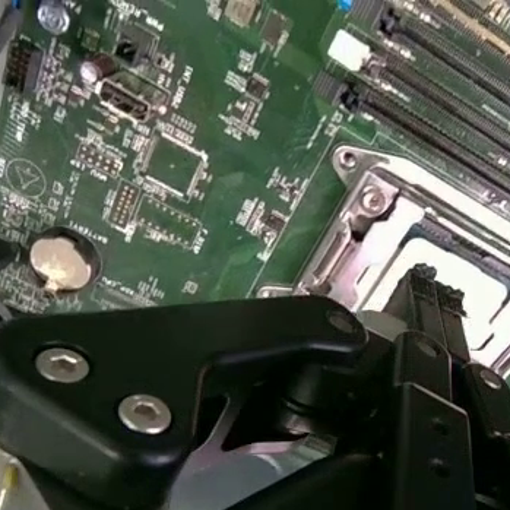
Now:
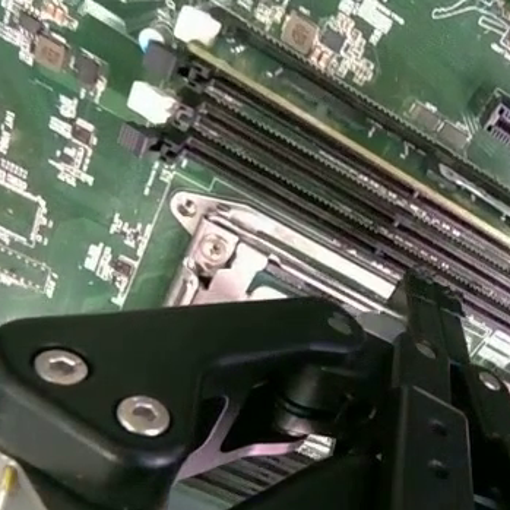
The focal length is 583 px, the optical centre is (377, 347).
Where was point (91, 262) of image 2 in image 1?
[243, 217]
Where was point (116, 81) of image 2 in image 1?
[297, 36]
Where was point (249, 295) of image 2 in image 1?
[399, 248]
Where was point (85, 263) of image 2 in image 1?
[237, 218]
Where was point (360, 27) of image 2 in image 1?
out of view
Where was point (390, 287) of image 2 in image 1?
out of view
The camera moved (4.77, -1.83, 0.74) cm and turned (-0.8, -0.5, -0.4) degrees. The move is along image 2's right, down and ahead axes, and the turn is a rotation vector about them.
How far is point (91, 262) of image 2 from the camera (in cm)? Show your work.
Match in image 1: (243, 217)
Lens distortion: small
With the camera's turn undone = (243, 217) rotated by (0.8, 0.5, 0.4) degrees = (249, 208)
Parallax in x = 249 - 91 = 158 px
Pixels from centre = 249 - 377 = -128 px
Depth = (focal length * move right - pixels from centre * move ahead) / parallax = (583 * 4.77 - (-128) * 0.74) / 158 = (2780.91 - (-94.72)) / 158 = 2875.63 / 158 = 18.2 cm
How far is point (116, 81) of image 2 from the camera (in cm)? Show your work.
Match in image 1: (297, 36)
Lens distortion: small
With the camera's turn undone = (297, 36) rotated by (0.8, 0.5, 0.4) degrees = (304, 25)
Parallax in x = 304 - 116 = 188 px
Pixels from centre = 304 - 377 = -73 px
Depth = (focal length * move right - pixels from centre * move ahead) / parallax = (583 * 4.77 - (-73) * 0.74) / 188 = (2780.91 - (-54.02)) / 188 = 2834.93 / 188 = 15.1 cm
